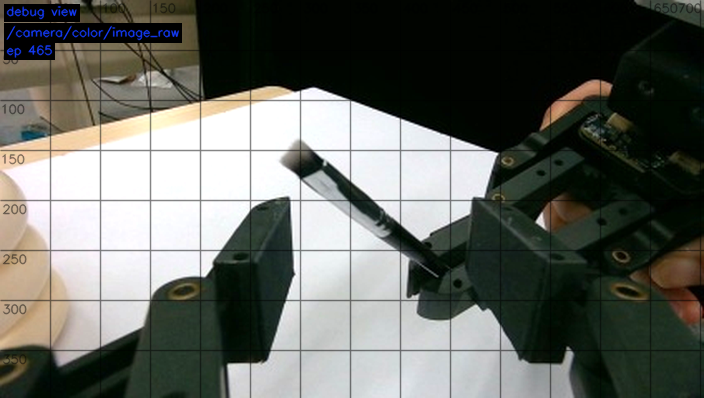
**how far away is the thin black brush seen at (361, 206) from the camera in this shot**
7.5 cm.

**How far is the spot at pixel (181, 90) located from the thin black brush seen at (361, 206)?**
164.5 cm.

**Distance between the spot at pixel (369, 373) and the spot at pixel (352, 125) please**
38.0 cm.

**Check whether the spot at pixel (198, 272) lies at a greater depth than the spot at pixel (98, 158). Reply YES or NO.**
NO.

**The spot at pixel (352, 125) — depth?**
52.9 cm.

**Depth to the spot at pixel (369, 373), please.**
21.5 cm.

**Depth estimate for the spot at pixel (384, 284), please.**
27.8 cm.

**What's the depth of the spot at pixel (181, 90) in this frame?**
148.9 cm.

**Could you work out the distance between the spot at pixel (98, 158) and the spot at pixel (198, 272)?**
19.9 cm.

